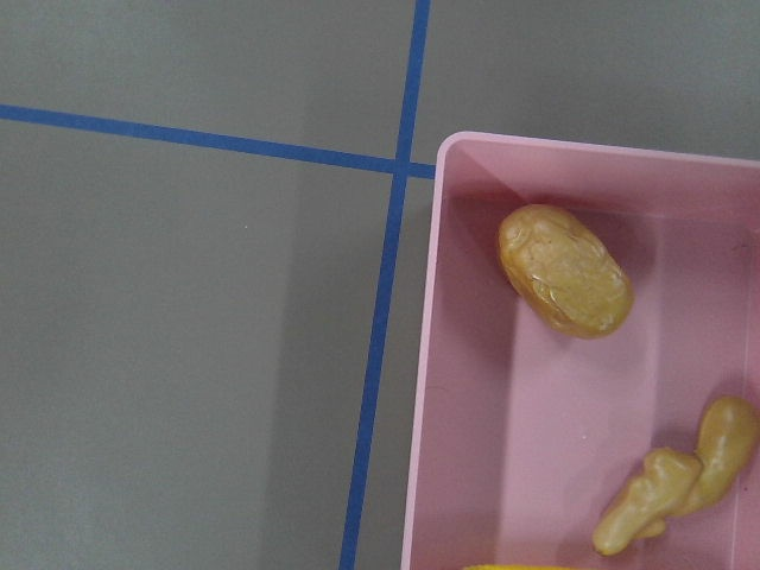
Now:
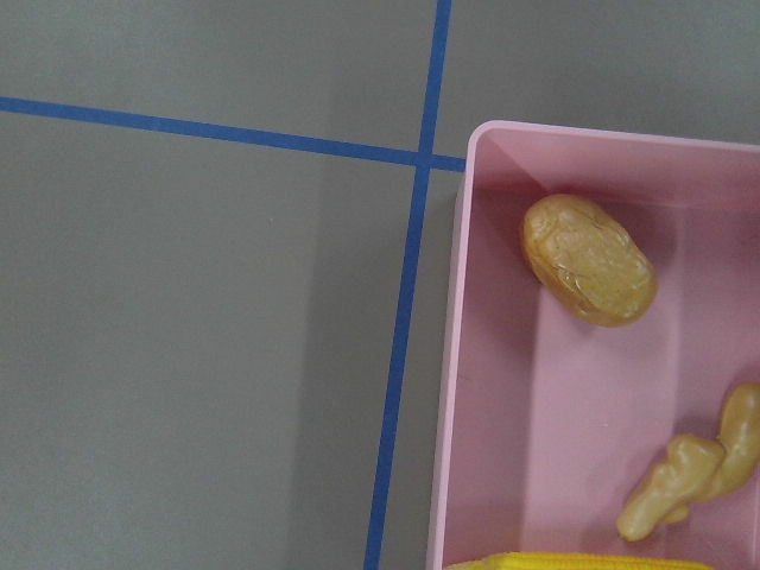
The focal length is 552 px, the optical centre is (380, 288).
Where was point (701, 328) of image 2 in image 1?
[680, 340]
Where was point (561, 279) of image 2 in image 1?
[535, 291]
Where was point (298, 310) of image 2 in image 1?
[273, 319]
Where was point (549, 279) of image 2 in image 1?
[524, 290]
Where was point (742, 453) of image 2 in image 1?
[720, 467]
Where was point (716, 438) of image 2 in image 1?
[694, 452]
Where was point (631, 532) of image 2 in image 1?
[606, 546]
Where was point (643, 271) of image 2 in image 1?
[618, 283]
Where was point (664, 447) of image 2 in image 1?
[641, 460]
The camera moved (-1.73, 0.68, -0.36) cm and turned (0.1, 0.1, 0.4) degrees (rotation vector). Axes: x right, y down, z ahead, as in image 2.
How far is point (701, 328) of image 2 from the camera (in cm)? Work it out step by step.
Match in image 1: (680, 340)
Lens distortion: small
With the camera's turn undone = (680, 340) rotated by (-0.1, -0.1, -0.4) degrees = (679, 339)
Parallax in x = 679 - 701 = -22 px
Pixels from centre = 679 - 380 = 299 px
Depth = (focal length * move right - pixels from centre * move ahead) / parallax = (552 * (-1.73) - 299 * (-0.36)) / (-22) = (-954.96 - (-107.64)) / (-22) = -847.32 / (-22) = 38.5 cm
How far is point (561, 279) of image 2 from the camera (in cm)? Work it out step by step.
Match in image 1: (535, 291)
Lens distortion: small
With the camera's turn undone = (535, 291) rotated by (-0.1, -0.1, -0.4) degrees = (534, 291)
Parallax in x = 534 - 561 = -27 px
Pixels from centre = 534 - 380 = 154 px
Depth = (focal length * move right - pixels from centre * move ahead) / parallax = (552 * (-1.73) - 154 * (-0.36)) / (-27) = (-954.96 - (-55.44)) / (-27) = -899.52 / (-27) = 33.3 cm
